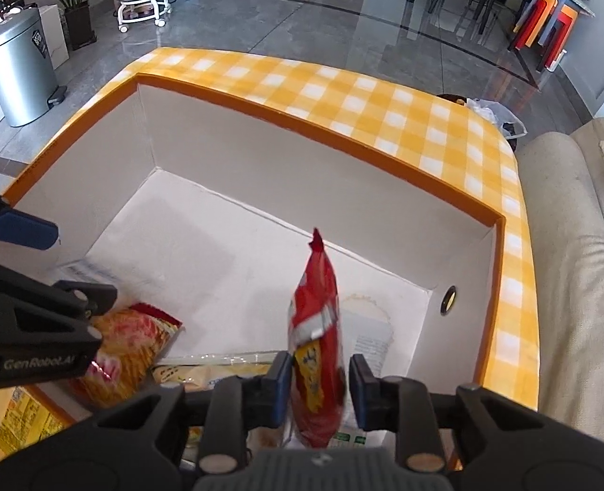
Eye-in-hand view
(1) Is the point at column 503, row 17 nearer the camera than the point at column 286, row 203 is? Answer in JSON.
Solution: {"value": false}
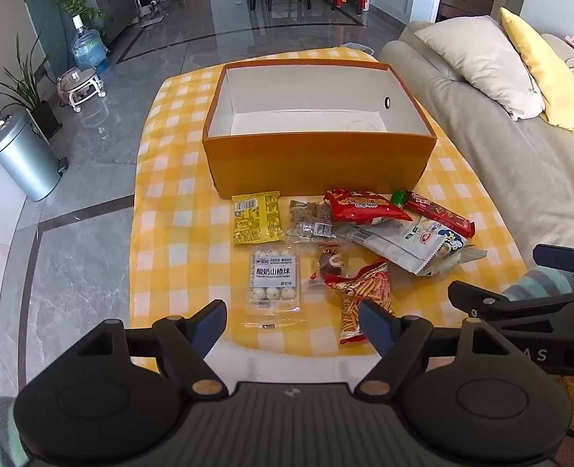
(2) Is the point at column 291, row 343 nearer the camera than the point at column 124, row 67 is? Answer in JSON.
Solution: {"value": true}
